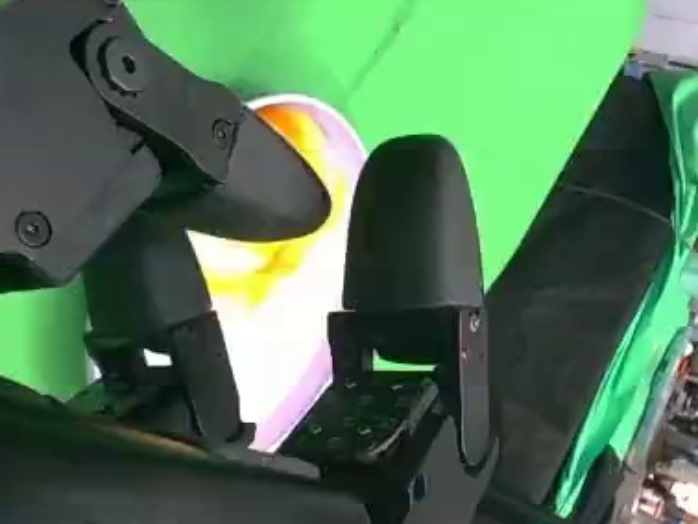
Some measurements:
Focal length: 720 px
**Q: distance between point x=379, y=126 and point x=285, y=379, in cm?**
15.1

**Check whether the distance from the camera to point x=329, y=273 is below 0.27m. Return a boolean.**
false

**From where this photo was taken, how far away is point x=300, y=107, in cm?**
31.5

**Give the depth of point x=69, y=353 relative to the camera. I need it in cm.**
28.4

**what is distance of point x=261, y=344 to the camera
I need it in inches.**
14.6

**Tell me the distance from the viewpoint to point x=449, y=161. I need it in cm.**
13.1

